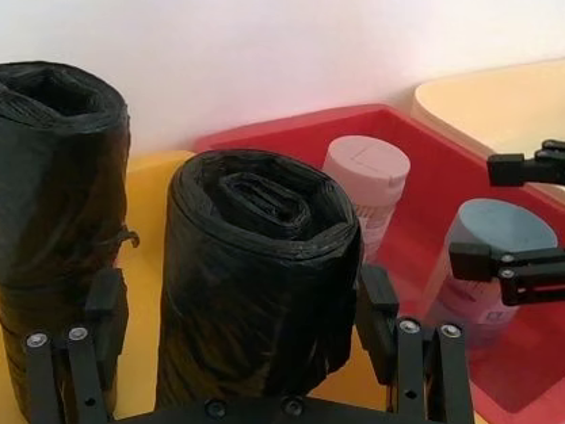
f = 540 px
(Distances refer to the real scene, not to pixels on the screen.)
Quick check: how far is pixel [286, 34] from pixel [213, 16]? I'd say 6.2 centimeters.
Which is the more distant of pixel [445, 401] and pixel [286, 34]? It would be pixel [286, 34].
So how far away from us is pixel [98, 309] in this picture? It's 15.1 centimeters away.
Am I right that pixel [122, 122] is closer to the camera than pixel [488, 64], or not? Write 1 for yes and 0 for no. 1
How far away does pixel [213, 16] sit from the point where this was shot? Close to 31.5 centimeters.
Give the depth of pixel [268, 56] relative to the camera. Estimated at 35.8 centimeters.
